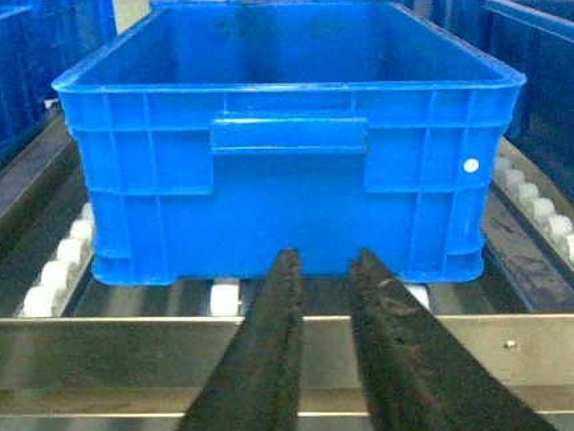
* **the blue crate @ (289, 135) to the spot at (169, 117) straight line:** 8.1 cm
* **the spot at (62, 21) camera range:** 83.4 cm
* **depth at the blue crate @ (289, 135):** 33.8 cm
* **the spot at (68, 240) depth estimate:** 48.7 cm
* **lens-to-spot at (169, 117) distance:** 34.2 cm
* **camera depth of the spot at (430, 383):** 6.6 cm
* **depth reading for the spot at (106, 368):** 37.3 cm
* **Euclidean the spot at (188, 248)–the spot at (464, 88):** 22.4 cm
